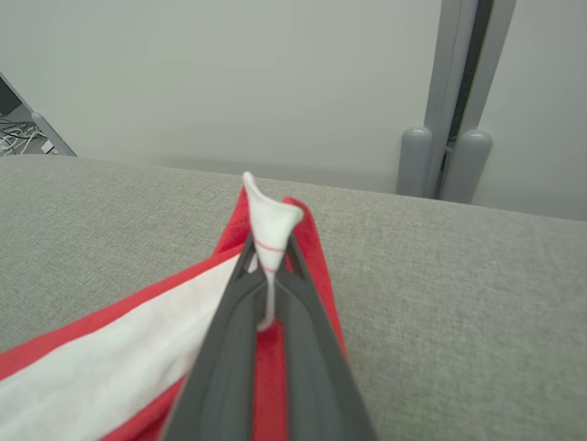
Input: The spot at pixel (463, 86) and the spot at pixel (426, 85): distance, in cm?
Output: ~4.3 cm
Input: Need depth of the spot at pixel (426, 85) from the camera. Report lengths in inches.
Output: ~14.8 in
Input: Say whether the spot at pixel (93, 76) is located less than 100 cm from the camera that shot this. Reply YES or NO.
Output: YES
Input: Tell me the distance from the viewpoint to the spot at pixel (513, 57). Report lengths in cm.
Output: ~32.2 cm
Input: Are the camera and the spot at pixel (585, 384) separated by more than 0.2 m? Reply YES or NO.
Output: NO
